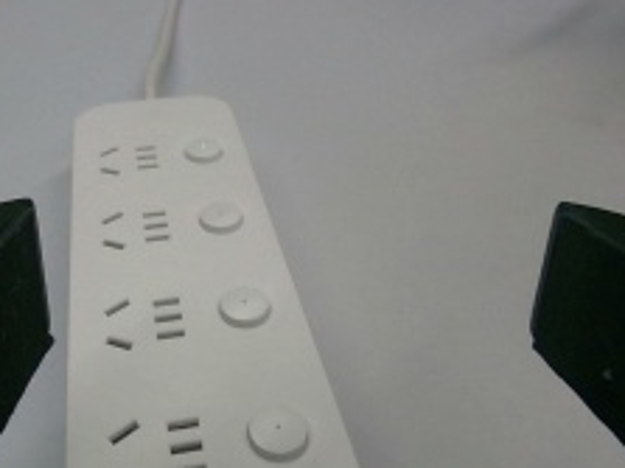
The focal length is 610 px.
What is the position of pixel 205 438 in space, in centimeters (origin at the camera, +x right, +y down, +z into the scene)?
(-2.6, 5.0, 14.5)

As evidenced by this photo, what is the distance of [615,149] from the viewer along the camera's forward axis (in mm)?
315

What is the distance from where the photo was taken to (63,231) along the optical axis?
9.59 inches

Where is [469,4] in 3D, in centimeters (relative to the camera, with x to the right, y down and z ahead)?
(11.1, -16.5, 46.0)

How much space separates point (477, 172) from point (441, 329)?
103 mm

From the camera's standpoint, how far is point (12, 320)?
83 millimetres

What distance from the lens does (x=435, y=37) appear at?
0.412 meters

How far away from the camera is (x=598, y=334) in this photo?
0.301ft

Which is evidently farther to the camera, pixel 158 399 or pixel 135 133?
pixel 135 133

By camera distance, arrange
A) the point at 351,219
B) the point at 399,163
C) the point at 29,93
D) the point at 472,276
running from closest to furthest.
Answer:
the point at 472,276
the point at 351,219
the point at 399,163
the point at 29,93

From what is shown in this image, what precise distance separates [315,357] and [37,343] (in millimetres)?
89

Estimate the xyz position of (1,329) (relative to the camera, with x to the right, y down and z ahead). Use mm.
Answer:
(-43, 13, 80)

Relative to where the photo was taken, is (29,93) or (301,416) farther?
(29,93)

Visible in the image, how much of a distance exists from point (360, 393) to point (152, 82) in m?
0.198

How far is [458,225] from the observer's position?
0.262m

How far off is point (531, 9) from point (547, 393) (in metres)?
0.338

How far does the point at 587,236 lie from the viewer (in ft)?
0.306

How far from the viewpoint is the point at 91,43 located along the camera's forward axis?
38.5 centimetres

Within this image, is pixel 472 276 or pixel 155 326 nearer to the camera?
pixel 155 326

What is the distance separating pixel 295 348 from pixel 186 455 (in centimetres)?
4.3

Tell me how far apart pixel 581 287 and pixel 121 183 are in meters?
0.171

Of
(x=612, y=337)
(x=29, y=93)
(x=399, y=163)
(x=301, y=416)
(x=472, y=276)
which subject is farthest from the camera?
(x=29, y=93)

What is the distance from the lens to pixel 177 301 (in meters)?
0.179
